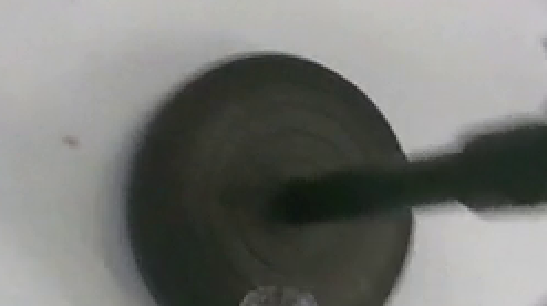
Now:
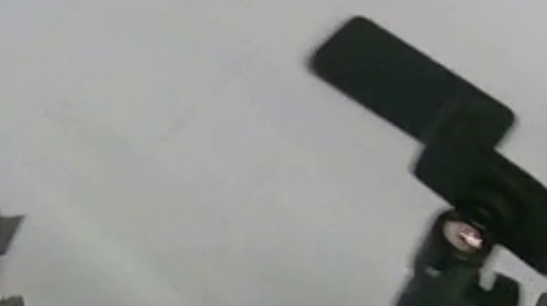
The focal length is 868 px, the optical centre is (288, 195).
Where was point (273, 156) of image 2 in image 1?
out of view
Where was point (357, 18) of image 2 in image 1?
out of view
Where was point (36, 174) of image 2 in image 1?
out of view
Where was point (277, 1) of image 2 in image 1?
out of view
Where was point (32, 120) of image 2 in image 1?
out of view
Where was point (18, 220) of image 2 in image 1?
out of view
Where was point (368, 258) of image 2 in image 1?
out of view
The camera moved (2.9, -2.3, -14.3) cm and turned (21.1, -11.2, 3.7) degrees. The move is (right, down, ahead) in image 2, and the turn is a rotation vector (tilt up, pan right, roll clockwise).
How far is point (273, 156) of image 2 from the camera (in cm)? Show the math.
In image 1: out of view, so can't triangulate
Depth by eye ≈ 56.9 cm
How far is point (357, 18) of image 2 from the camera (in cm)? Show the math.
In image 1: out of view, so can't triangulate
Depth by eye ≈ 65.8 cm
